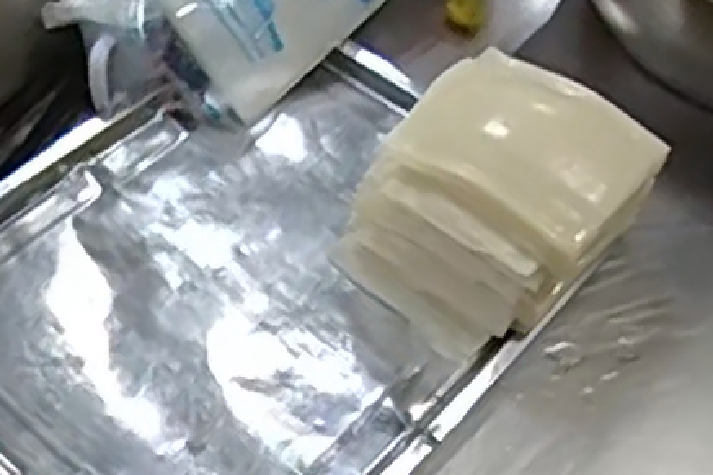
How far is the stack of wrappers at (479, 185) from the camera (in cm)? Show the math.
Edge pixels: (588, 87), (399, 314)
True span ≈ 21.6 cm
Span in pixels = √((588 - 399)² + (314 - 87)²) = 295 px
Focal length ≈ 1040 px
Distance from the camera = focal length · true span / span in pixels = 1040 · 21.6 / 295 = 76.1 cm
